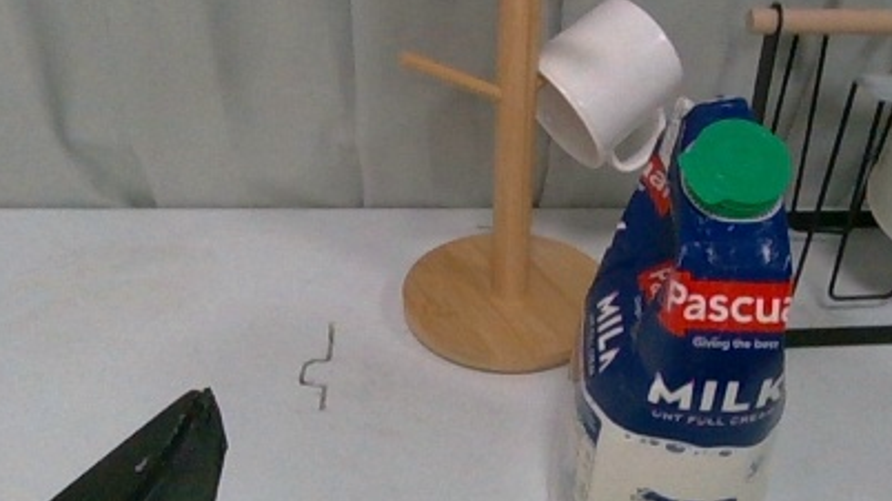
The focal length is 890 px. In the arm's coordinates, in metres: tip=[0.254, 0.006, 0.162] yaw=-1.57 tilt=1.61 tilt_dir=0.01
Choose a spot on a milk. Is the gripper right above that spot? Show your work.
Milk: at (677, 377)
Where the gripper would land: below the image
Error right in the image ≈ 0.053 m
Error up in the image ≈ 0.139 m
Image right, in the arm's axes = (cos(yaw), sin(yaw)) = (cos(-1.57), sin(-1.57)) = (0.001, -1.000)
Image up, in the arm's axes = (-sin(yaw), cos(yaw)) = (1.000, 0.001)
Move = error right × image right + error up × image up = 0.053 × (0.001, -1.000) + 0.139 × (1.000, 0.001) = (0.139, -0.053) m
Target = tip + move = (0.254, 0.006) + (0.139, -0.053) = (0.393, -0.047) m
Distance to move = √(0.139² + (-0.053)²) = 0.149 m
Lined up (within 0.02 m)? 0.149 ≥ 0.02, so no
